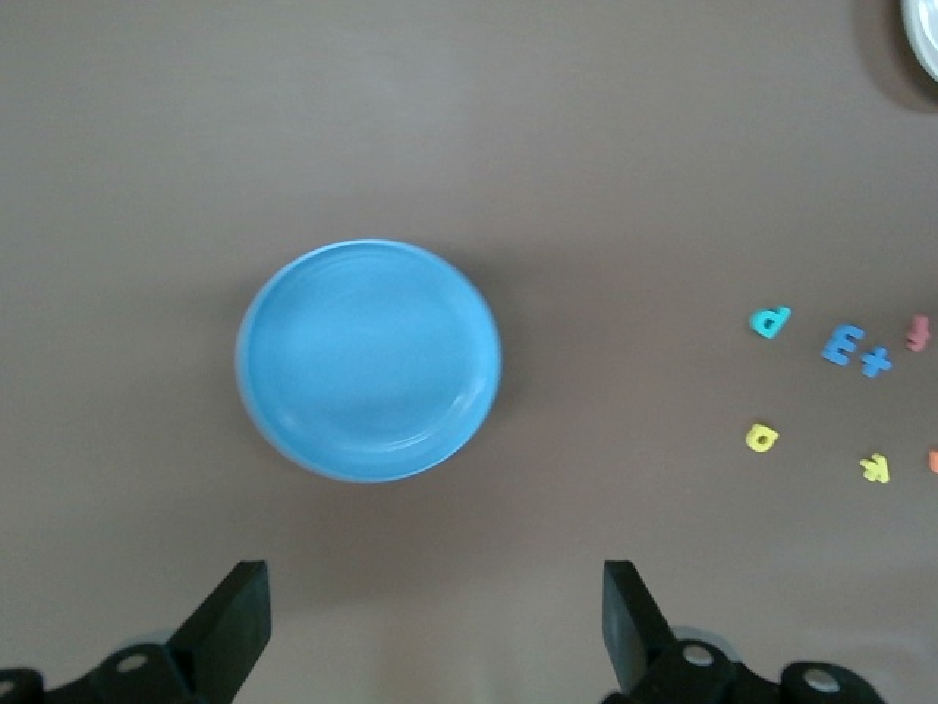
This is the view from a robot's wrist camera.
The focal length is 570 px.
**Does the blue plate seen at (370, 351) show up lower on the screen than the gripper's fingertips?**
no

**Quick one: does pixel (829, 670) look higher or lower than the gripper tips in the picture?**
lower

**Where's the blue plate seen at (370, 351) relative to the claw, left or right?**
left

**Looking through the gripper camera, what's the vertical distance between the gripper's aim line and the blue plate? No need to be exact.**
4cm up

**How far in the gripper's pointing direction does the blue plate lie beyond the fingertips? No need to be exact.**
about 30cm

